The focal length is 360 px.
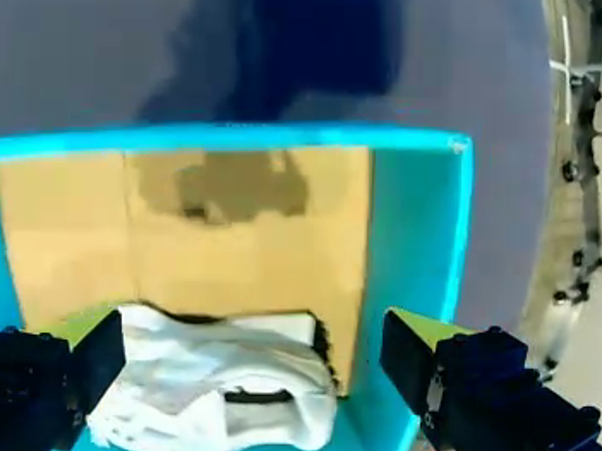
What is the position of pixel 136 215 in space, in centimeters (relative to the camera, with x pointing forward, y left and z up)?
(29.0, 14.1, 0.6)

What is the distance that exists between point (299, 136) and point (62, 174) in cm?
23.6

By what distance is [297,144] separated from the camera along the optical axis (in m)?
0.16

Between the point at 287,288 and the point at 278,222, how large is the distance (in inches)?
2.55

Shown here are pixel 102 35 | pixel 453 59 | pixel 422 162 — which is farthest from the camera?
pixel 453 59

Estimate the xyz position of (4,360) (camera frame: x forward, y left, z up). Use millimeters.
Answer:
(60, 67, -35)

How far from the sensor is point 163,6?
0.25 metres

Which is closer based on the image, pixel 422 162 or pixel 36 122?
pixel 422 162

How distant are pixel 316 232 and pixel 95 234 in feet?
0.65

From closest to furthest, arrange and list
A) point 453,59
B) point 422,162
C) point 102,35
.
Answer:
point 422,162, point 102,35, point 453,59

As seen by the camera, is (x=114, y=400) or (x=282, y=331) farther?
(x=282, y=331)

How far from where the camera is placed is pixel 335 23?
273 millimetres

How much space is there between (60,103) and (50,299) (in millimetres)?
194

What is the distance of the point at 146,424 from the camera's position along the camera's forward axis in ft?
0.77

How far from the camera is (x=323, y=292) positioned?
0.34m

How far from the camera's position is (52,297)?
297 mm

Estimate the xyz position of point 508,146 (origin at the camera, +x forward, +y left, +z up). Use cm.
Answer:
(33.4, -22.3, 7.5)

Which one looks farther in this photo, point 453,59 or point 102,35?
point 453,59

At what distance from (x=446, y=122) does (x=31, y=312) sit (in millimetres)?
460

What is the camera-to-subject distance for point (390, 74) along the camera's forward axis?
0.29m

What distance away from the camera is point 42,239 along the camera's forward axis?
28.0 centimetres

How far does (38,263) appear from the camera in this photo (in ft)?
0.94

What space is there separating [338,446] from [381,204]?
23.1 cm
